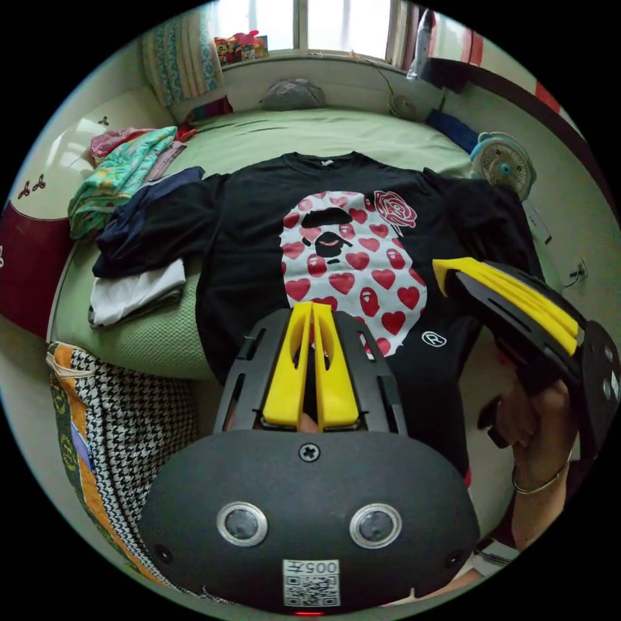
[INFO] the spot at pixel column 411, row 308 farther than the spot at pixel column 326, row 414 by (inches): 7.4
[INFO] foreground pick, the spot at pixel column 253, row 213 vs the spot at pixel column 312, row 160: spot at pixel column 253, row 213
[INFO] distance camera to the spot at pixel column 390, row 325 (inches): 9.8
